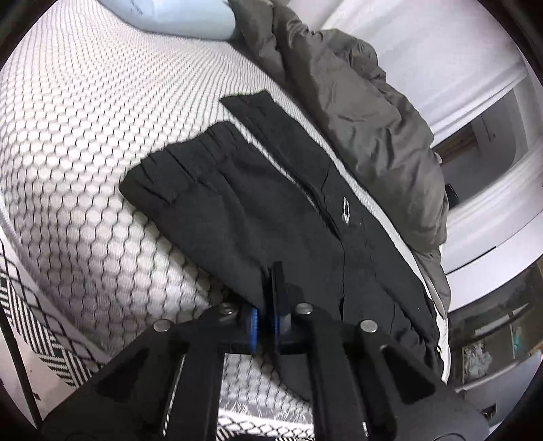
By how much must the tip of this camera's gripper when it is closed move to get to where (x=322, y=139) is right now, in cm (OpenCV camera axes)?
(14.6, -24.2, 39.0)

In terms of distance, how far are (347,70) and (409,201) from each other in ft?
1.505

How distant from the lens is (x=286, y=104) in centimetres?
46.9

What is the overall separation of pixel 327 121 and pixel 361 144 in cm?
11.7

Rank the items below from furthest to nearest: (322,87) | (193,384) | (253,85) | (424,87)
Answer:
(424,87) → (322,87) → (253,85) → (193,384)

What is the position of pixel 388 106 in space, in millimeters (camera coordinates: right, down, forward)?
(412, -377, 553)

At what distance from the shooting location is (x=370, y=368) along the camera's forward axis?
0.158 ft

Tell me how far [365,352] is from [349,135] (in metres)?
0.574

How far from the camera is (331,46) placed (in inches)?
20.13

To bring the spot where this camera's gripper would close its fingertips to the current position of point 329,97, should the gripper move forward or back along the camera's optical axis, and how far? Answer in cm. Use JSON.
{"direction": "forward", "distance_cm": 37.2}

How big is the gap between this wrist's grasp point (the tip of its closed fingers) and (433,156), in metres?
0.758

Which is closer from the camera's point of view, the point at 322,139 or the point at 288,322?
the point at 288,322

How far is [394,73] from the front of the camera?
49.53 inches

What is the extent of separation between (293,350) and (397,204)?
0.640 meters

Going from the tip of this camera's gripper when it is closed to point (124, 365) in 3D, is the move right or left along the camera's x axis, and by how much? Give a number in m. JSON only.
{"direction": "left", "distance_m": 0.046}

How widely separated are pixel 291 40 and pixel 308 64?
103mm

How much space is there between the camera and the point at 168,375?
0.046 metres

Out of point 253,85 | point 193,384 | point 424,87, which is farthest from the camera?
point 424,87

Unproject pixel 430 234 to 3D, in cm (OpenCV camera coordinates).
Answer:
(58.5, 6.4, 58.7)

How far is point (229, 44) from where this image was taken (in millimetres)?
467

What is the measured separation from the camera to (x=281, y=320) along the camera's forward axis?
7.5 centimetres

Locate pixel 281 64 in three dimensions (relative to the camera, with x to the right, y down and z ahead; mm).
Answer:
(42, -448, 501)

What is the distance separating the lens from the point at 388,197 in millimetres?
563

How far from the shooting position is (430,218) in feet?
1.812

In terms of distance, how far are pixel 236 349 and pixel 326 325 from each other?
3.4 cm

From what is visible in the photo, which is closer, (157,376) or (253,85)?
(157,376)

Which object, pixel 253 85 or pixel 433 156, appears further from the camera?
pixel 433 156
